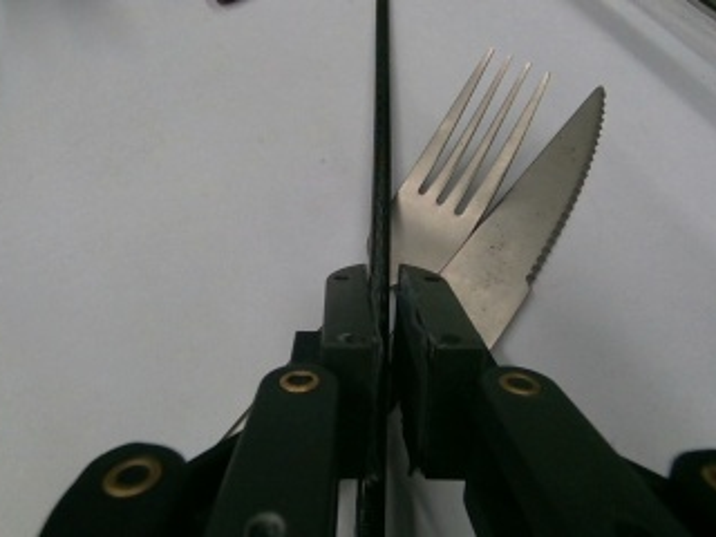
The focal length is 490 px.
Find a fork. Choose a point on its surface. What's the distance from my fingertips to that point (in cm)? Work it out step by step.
Where the fingertips would meet: at (371, 297), depth ≈ 11.2 cm
Fork: at (437, 218), depth ≈ 12.9 cm
Ahead = object depth - fingertip depth = 12.9 - 11.2 = 1.7 cm
Right of the fingertips ≈ 1.9 cm
Down from the fingertips ≈ -2.0 cm
Straight-line distance = sqrt(ahead^2 + right^2 + down^2) = sqrt(1.7^2 + 1.9^2 + (-2.0)^2) = 3.2 cm
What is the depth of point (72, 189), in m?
0.154
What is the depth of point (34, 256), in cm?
14.5
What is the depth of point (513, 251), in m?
0.123
